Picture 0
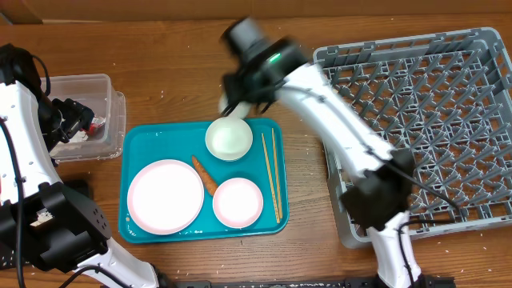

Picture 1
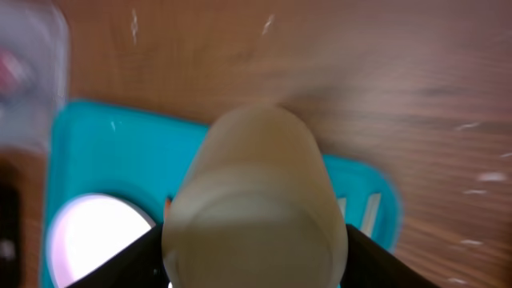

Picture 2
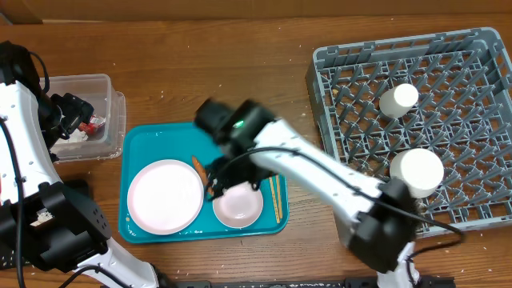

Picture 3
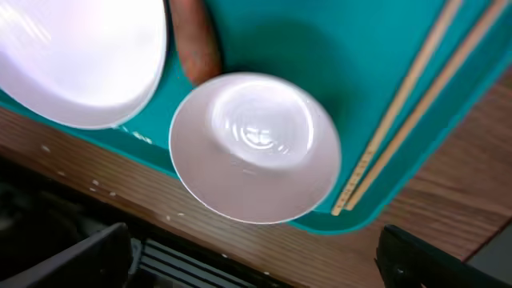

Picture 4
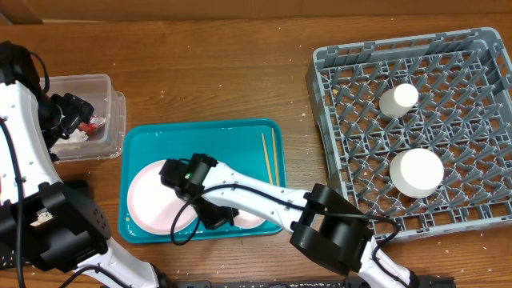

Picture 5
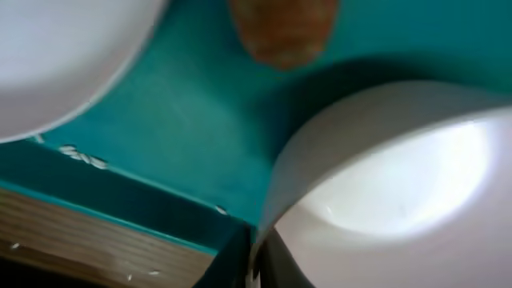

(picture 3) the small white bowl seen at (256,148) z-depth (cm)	22
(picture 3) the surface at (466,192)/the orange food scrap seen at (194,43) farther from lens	surface at (466,192)
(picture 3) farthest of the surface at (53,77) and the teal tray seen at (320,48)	surface at (53,77)
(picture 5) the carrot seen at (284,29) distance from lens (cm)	6
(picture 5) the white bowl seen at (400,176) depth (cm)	12
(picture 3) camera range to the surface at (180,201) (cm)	28
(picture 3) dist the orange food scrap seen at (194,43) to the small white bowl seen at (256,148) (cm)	9
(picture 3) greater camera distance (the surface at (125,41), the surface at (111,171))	surface at (111,171)
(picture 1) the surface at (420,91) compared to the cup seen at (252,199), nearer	cup seen at (252,199)
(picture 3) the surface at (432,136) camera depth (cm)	19
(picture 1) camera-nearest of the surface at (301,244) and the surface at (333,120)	surface at (301,244)
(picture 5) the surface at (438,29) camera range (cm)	8
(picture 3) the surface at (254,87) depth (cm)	19
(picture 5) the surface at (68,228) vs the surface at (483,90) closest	surface at (483,90)
